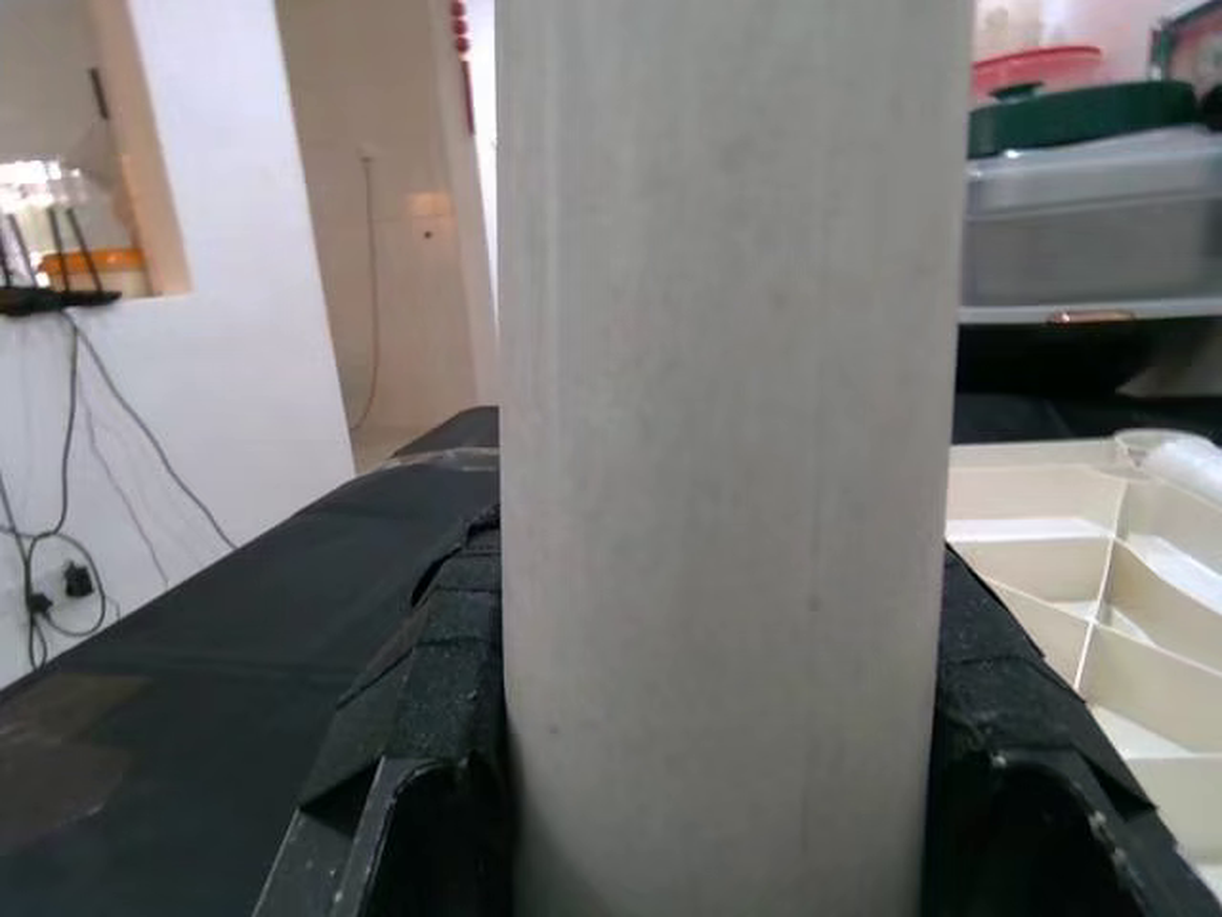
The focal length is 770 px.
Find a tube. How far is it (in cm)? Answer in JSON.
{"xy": [726, 383], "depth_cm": 5.5}
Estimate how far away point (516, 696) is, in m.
0.063
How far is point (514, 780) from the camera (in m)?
0.063
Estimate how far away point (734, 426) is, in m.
0.055
